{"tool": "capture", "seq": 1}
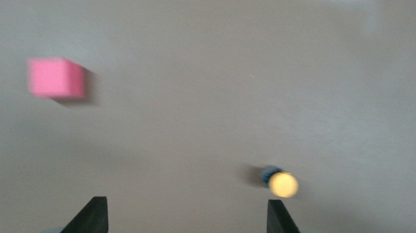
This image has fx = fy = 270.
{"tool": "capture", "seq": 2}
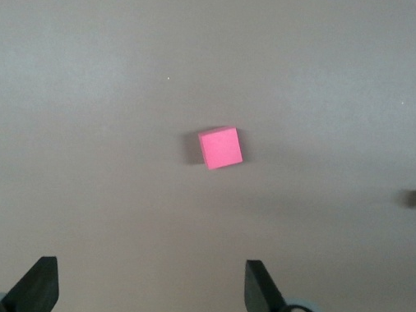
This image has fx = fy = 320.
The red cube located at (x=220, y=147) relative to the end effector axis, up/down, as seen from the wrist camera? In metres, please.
Up: 0.045 meters.
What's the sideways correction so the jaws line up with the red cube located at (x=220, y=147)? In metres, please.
Right: 0.092 meters.
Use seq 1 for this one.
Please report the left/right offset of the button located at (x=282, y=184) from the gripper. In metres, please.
Right: 0.132 meters.
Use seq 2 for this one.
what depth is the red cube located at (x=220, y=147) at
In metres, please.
Approximately 0.540 meters.
